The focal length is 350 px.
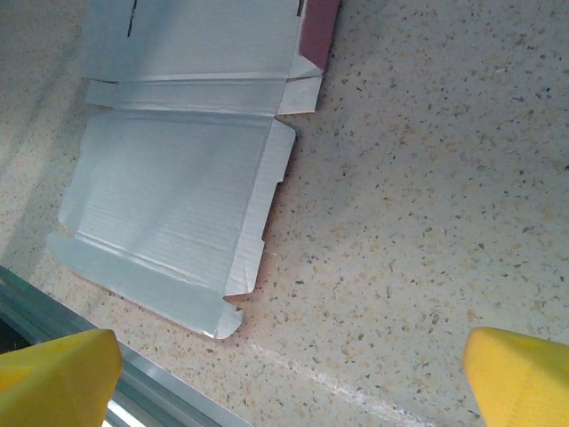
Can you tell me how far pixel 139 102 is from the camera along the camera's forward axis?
1.054ft

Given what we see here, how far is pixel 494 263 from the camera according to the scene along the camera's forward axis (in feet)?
0.55

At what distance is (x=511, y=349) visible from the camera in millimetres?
75

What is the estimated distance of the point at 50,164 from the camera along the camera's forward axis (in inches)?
15.11

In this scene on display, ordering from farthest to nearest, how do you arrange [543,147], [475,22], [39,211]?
[39,211] > [475,22] > [543,147]

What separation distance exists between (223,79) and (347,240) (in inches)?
6.41

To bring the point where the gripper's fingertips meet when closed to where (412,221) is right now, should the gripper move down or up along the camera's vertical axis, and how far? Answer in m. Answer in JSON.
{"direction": "up", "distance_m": 0.032}

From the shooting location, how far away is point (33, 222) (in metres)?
0.39

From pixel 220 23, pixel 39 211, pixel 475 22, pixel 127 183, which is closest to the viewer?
pixel 475 22

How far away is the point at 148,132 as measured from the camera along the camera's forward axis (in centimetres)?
30.8

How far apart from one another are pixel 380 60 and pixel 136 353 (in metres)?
0.28

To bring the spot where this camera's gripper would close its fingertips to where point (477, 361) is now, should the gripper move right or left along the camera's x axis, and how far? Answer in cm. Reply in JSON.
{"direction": "right", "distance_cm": 4.7}

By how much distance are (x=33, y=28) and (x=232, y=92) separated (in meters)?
0.38

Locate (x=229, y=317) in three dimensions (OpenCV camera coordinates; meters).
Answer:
(-0.038, 0.069, 0.239)

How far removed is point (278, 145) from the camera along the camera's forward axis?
239mm

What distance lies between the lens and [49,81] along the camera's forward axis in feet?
1.35

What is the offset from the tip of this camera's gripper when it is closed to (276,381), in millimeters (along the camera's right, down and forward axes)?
(-7, 68, 123)

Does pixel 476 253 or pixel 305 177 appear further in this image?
pixel 305 177

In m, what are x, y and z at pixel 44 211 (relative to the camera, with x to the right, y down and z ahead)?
(-0.264, -0.006, 0.377)

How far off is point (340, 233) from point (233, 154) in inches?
4.06

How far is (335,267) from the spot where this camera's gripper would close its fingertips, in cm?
11.8

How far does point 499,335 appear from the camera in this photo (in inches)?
3.21

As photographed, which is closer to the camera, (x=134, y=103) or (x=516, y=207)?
(x=516, y=207)

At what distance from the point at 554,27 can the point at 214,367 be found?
27.7cm

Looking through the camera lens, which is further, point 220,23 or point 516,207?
point 220,23

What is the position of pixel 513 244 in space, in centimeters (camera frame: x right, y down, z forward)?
(10.9, 1.3, 16.6)

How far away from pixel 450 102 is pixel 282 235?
125mm
